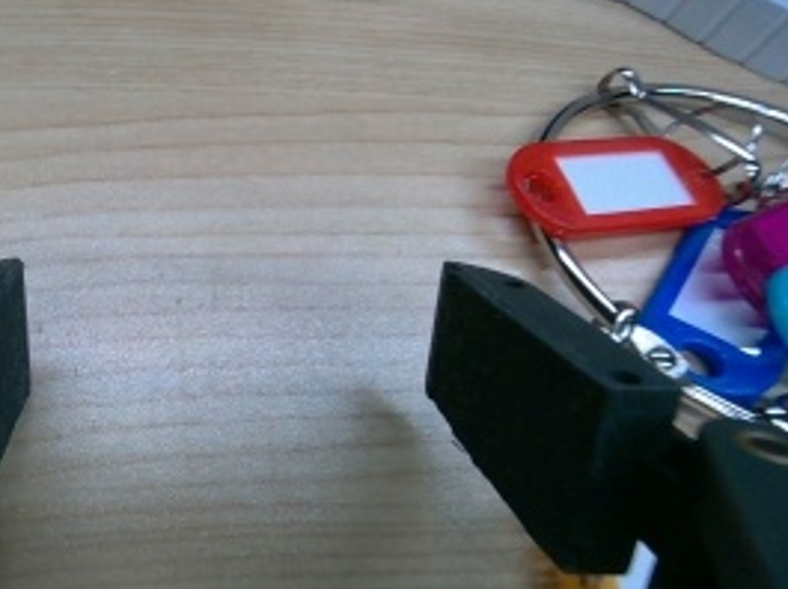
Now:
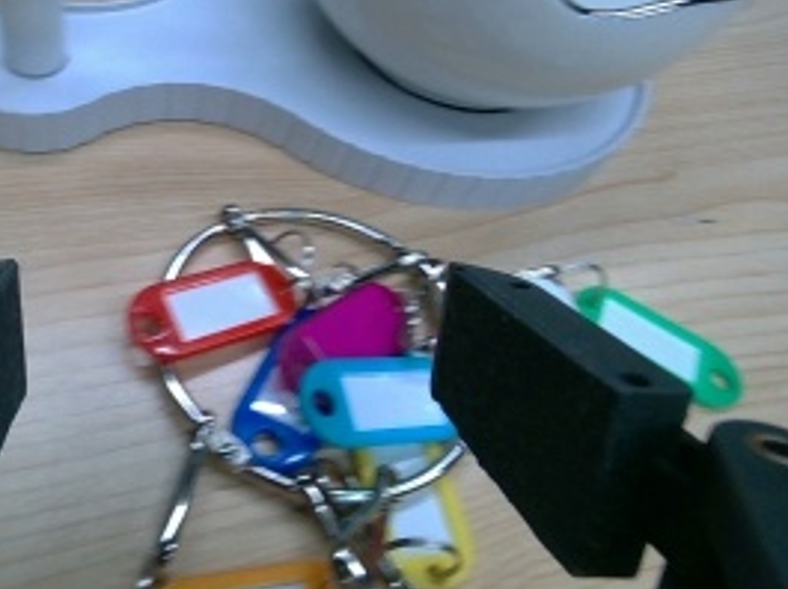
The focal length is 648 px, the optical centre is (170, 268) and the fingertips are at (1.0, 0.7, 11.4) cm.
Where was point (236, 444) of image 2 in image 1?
[671, 351]
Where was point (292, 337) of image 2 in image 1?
[733, 233]
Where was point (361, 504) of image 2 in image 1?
out of view
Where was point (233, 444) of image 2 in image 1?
[668, 350]
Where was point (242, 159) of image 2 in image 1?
[613, 28]
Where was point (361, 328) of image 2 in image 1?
out of view
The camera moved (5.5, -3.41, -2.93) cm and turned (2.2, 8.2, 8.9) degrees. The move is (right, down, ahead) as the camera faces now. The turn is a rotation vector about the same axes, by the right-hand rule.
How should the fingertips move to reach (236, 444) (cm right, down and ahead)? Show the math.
Match in image 1: (671, 351)
Lens distortion: small
With the camera's turn undone = (671, 351) rotated by (-2.2, -8.2, -8.9) degrees = (546, 303)
Parallax in x = 546 − 236 = 310 px
Pixels from centre = 546 − 170 = 376 px
Depth = (focal length × move right − pixels from centre × move ahead) ÷ parallax = (648 × 5.5 − 376 × (-2.93)) ÷ 310 = (3564 − (-1101.68)) ÷ 310 = 4665.68 ÷ 310 = 15.1 cm
Right of the camera = (x − centre x) × depth ÷ focal length = (236 − 170) × 15.1 ÷ 648 = 1.5 cm
Down from the camera = (y − centre y) × depth ÷ focal length = (444 − 268) × 15.1 ÷ 648 = 4.1 cm
From the fingertips = (right, down, depth) − fingertips = (1.5, 4.1, 15.1) − (1.0, 0.7, 11.4) = (0.5, 3.4, 3.7) cm
Would closing now pinch that exact spot? no
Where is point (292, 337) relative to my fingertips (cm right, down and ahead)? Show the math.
Match in image 1: (733, 233)
Lens distortion: small
With the camera's turn undone = (733, 233) rotated by (-2.2, -8.2, -8.9) degrees = (577, 189)
Parallax in x = 577 − 292 = 285 px
Pixels from centre = 577 − 170 = 407 px
Depth = (focal length × move right − pixels from centre × move ahead) ÷ parallax = (648 × 5.5 − 407 × (-2.93)) ÷ 285 = (3564 − (-1192.51)) ÷ 285 = 4756.51 ÷ 285 = 16.7 cm
Right of the camera = (x − centre x) × depth ÷ focal length = (292 − 170) × 16.7 ÷ 648 = 3.1 cm
Down from the camera = (y − centre y) × depth ÷ focal length = (337 − 268) × 16.7 ÷ 648 = 1.8 cm
From the fingertips = (right, down, depth) − fingertips = (3.1, 1.8, 16.7) − (1.0, 0.7, 11.4) = (2.1, 1.1, 5.3) cm
Would closing now pinch that exact spot? no
